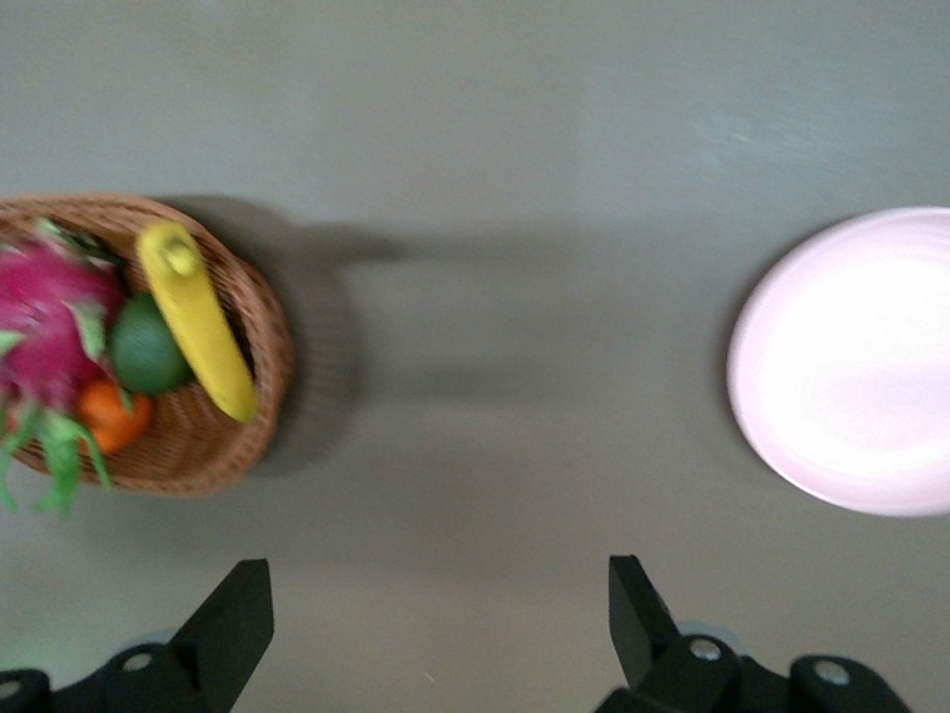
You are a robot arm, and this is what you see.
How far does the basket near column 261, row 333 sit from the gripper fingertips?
30.4 centimeters from the fingertips.
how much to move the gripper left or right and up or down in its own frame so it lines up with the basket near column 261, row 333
The alignment correction needed for the basket near column 261, row 333 in the gripper's own frame is 14.5 centimeters to the left and 4.8 centimeters up.
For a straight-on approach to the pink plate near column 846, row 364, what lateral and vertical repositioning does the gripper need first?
Translate 25.7 centimeters to the right and 3.1 centimeters up.
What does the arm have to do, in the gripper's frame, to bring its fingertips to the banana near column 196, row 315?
19.1 centimeters to the left, 6.2 centimeters up and 26.1 centimeters forward, relative to the hand.
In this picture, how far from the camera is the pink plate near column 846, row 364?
The depth is 37.7 centimeters.
